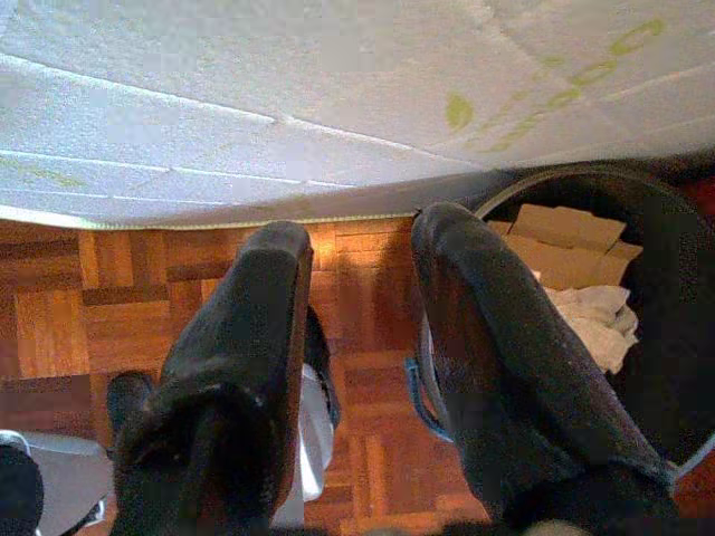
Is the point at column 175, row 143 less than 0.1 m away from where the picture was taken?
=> No.
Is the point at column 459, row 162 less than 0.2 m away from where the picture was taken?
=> No.
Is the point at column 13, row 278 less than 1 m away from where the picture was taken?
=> Yes.
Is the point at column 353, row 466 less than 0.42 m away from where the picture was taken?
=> No.
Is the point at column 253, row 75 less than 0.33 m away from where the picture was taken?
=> Yes.
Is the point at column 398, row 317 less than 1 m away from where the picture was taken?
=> Yes.
